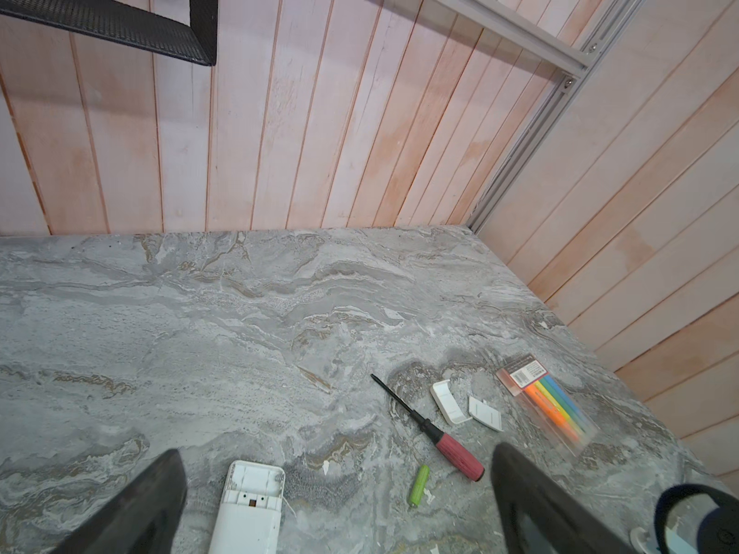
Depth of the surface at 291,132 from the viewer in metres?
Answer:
Roughly 0.487 m
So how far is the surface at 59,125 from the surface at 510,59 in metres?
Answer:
Roughly 0.729 m
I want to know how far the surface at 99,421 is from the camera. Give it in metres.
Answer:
Roughly 0.260 m
